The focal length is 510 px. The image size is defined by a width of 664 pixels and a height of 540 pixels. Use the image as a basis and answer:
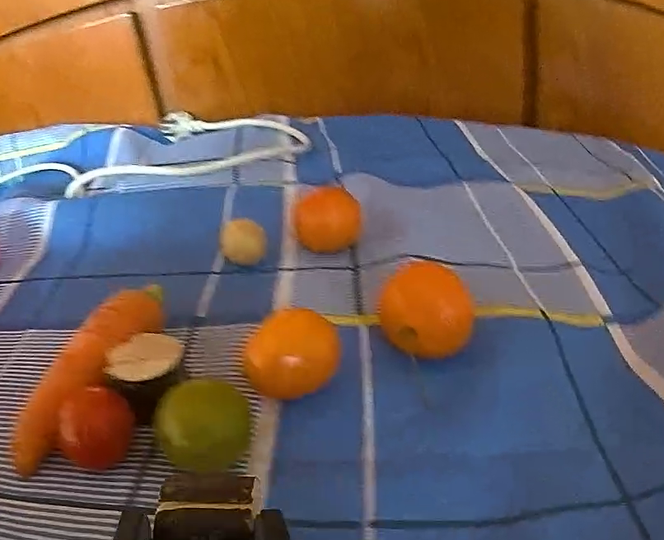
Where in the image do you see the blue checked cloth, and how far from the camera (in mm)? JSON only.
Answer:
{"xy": [582, 473], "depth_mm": 160}

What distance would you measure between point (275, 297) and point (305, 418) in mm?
84

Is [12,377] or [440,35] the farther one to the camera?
[440,35]

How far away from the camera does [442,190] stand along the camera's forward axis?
360mm

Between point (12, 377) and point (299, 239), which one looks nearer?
point (12, 377)

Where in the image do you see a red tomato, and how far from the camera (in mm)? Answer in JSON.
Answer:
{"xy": [94, 427], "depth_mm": 155}

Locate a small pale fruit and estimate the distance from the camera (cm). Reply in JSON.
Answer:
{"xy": [242, 241], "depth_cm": 27.7}

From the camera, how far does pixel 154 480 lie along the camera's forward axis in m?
0.15

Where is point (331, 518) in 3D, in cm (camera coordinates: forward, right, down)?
(14.6, 0.2, 7.6)

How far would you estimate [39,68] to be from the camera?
1.487 ft

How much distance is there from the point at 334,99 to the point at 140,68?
0.20 meters

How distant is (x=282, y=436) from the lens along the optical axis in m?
0.18

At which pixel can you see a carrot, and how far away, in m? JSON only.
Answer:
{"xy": [88, 365], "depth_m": 0.177}

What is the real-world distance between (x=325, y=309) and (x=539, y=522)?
0.459 feet

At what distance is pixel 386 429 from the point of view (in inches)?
7.09

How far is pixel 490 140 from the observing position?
0.45 metres

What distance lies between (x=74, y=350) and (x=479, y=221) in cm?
25.2

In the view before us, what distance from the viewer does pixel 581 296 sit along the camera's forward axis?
0.26 meters

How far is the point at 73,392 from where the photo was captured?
6.53 inches

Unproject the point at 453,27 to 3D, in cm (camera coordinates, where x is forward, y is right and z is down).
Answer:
(47.1, 13.6, -25.1)

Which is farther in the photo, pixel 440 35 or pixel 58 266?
pixel 440 35
